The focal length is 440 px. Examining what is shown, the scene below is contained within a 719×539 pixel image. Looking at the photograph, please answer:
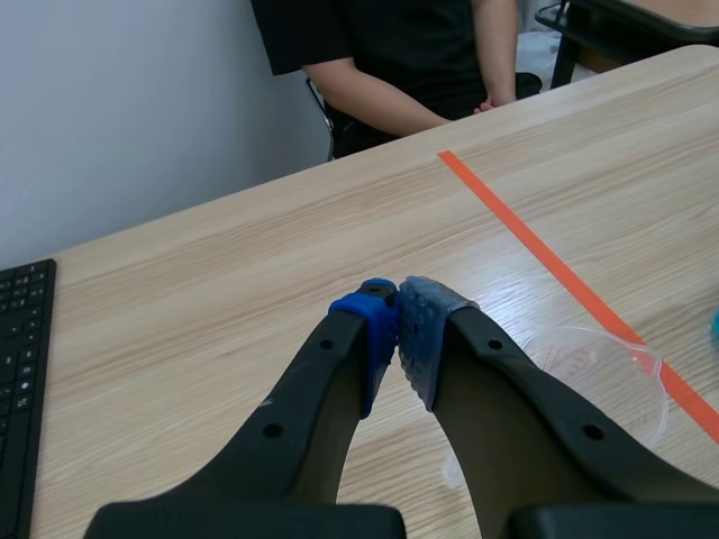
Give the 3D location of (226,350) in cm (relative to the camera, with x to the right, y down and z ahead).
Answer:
(-13.6, 7.3, 43.9)

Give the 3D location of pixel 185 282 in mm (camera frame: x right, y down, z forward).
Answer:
(-203, 5, 506)

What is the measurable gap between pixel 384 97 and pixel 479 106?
21.5cm

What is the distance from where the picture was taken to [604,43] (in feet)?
3.792

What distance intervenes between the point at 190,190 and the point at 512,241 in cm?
66.0

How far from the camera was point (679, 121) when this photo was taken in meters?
0.611

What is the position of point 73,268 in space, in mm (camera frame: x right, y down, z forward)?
(-358, -11, 542)

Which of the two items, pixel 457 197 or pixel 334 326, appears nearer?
pixel 334 326

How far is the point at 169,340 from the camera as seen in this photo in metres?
0.454

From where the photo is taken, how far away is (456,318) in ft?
0.251

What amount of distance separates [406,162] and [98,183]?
49.7cm

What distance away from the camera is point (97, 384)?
428 millimetres

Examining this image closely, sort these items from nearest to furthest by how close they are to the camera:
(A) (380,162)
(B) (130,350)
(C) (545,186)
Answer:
1. (B) (130,350)
2. (C) (545,186)
3. (A) (380,162)

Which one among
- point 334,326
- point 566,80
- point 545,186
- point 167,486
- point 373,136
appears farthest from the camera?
point 566,80

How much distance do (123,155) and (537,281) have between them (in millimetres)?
680

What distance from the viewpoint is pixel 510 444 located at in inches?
2.40

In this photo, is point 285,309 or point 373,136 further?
point 373,136

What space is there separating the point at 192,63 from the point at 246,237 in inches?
18.24

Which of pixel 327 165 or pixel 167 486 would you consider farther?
pixel 327 165

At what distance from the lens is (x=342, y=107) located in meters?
0.890

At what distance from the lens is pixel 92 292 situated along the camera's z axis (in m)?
0.512

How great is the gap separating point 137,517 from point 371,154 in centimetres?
63.1

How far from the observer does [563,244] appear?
48.2 cm
